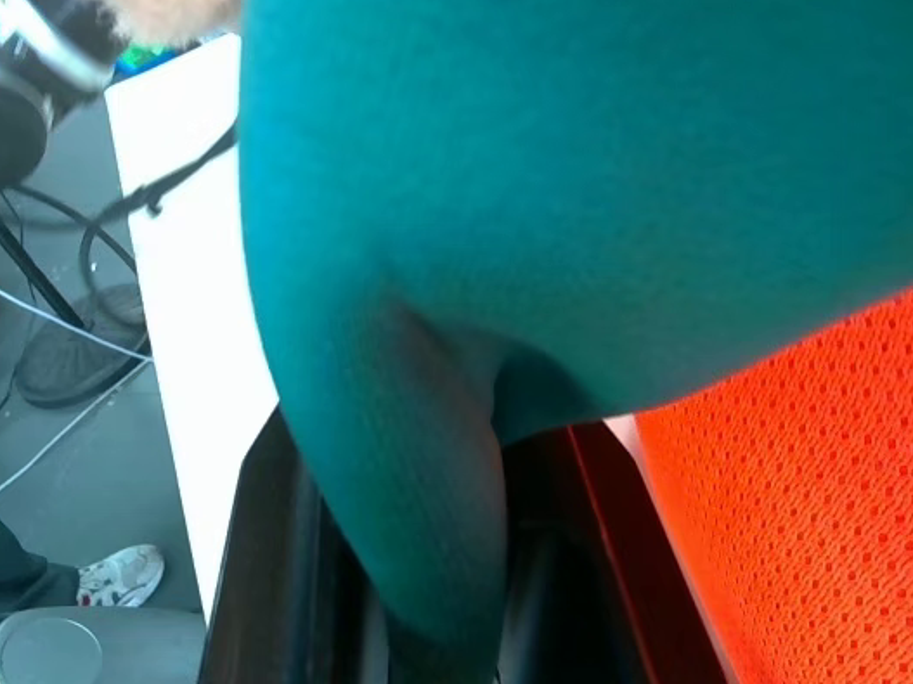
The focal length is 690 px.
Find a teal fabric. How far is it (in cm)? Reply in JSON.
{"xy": [432, 561], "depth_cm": 5.8}
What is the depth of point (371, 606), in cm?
5.8
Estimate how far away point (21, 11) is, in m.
0.256
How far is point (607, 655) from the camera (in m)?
0.052
